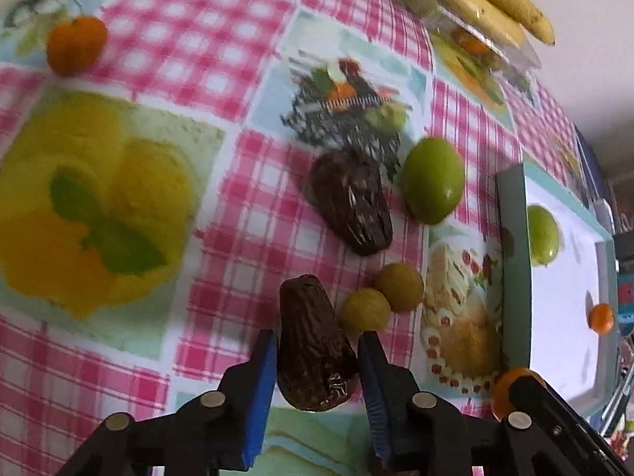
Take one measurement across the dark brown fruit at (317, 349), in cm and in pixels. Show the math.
Physical span ~ 5.4 cm
Opposite edges: (317, 278), (317, 411)
Apparent span = 411 - 278 = 133 px
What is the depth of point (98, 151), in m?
0.121
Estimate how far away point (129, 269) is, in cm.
12.0
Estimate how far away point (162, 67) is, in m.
0.142
